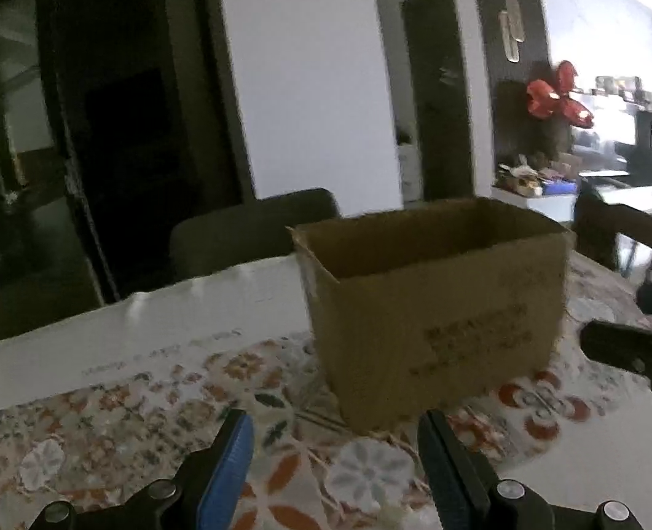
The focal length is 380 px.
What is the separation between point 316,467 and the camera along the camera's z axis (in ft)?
0.934

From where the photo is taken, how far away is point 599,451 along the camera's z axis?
0.232 m

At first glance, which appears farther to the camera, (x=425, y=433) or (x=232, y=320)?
(x=232, y=320)

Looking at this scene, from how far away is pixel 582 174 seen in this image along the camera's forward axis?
2.523 meters

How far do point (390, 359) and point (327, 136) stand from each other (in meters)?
1.304

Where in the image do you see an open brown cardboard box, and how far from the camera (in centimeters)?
(439, 316), 27.9 centimeters

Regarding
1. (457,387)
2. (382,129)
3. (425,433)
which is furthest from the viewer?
(382,129)

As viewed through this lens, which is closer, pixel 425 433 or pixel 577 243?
pixel 425 433

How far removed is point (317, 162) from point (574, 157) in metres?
2.138

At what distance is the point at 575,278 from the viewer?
0.507 meters

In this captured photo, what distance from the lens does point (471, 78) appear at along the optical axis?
8.020 ft

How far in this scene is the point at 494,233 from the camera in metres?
0.413

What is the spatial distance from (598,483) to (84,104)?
1.842 metres

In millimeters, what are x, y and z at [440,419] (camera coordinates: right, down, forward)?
(33, 44, 98)

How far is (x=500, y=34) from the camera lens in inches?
83.83

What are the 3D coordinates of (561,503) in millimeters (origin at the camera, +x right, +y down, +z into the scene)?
(180, 173, 201)

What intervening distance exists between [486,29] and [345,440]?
2810 millimetres

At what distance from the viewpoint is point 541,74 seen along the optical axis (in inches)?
90.03
